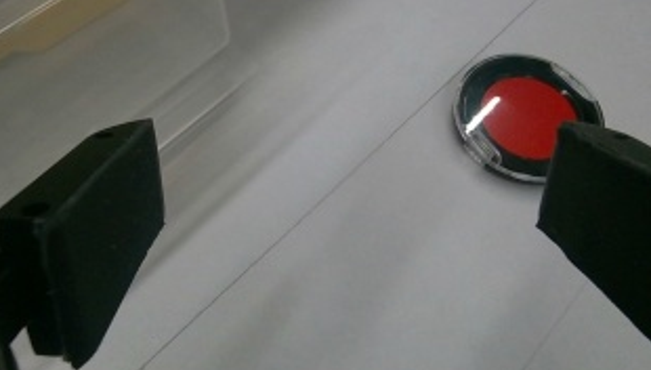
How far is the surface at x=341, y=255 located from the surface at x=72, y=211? 11.4cm
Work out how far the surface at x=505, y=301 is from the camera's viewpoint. 16.5cm
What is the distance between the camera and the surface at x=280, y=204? 17.8cm
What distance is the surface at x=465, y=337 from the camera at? 15.9cm
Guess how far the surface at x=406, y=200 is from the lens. 18.1cm
